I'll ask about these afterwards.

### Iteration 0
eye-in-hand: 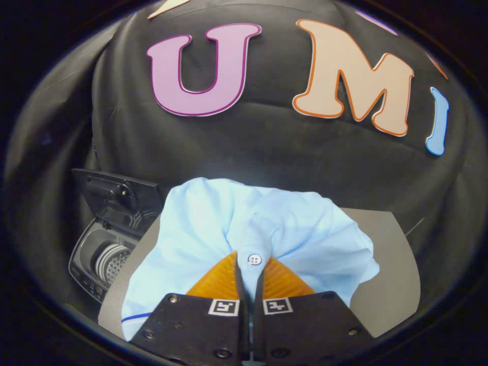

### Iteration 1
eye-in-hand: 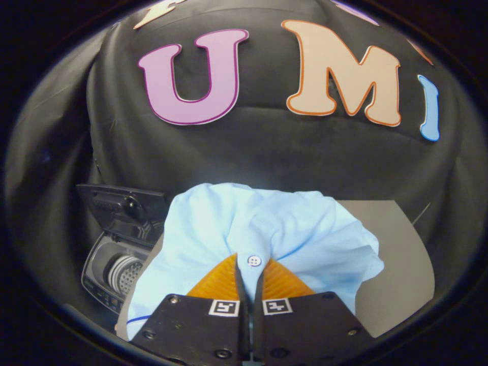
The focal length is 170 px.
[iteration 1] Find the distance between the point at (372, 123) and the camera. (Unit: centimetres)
27.7 centimetres.
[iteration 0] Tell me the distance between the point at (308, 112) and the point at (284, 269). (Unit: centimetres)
32.0 centimetres.
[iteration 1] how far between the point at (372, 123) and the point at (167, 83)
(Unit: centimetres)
51.7 centimetres.
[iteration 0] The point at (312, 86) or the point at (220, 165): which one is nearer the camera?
The point at (312, 86).
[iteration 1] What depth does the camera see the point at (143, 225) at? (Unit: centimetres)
34.0 centimetres.
